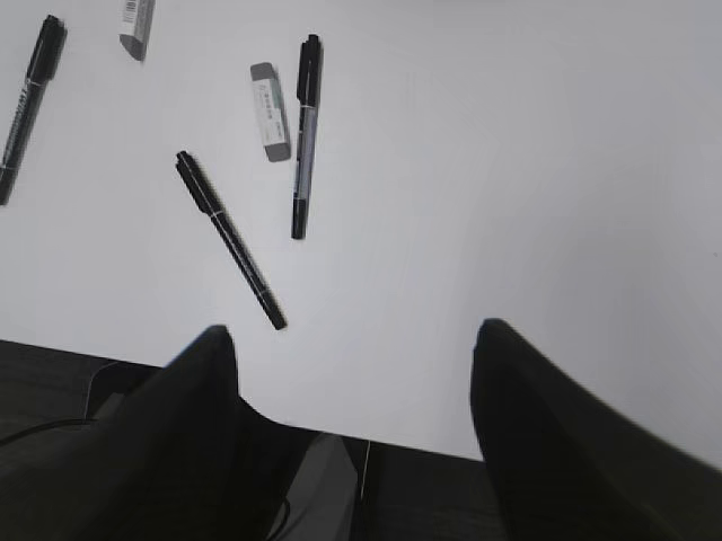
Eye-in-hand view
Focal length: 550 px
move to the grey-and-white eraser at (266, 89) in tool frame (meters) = left 0.056, then up 0.017, then forward 0.286
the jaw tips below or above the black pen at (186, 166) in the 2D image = below
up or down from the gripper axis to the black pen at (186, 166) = down
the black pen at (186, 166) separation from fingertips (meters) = 0.294
